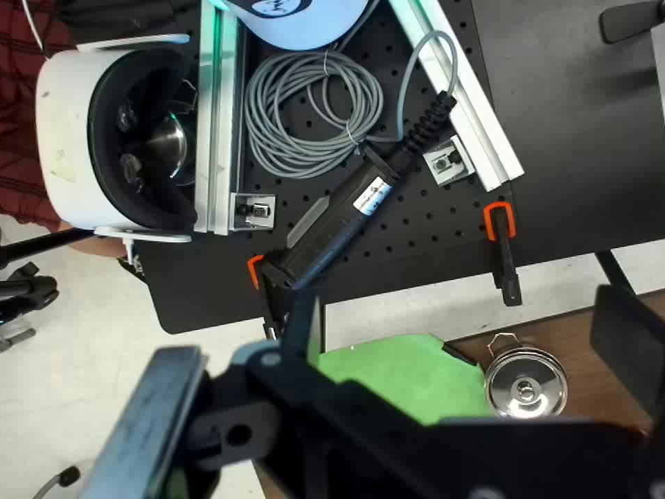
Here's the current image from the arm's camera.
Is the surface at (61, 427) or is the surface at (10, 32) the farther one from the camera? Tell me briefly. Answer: The surface at (61, 427) lies farther out.
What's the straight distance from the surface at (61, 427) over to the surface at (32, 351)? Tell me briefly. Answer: Estimated: 0.278 metres.
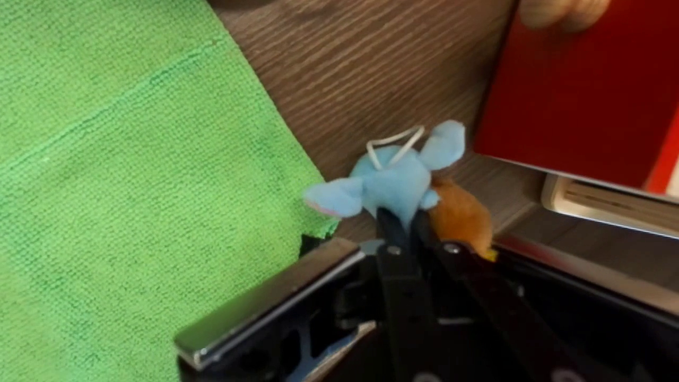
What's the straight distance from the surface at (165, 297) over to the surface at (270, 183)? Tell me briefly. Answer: Estimated: 0.071 metres.
